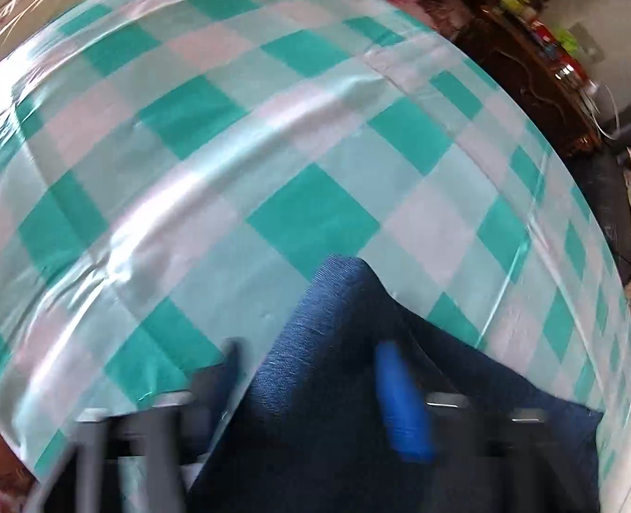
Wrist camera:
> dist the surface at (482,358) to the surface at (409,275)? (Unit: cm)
7.3
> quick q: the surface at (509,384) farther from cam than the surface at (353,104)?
no
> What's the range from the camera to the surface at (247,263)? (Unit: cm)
14.7
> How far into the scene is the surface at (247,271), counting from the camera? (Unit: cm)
14.6
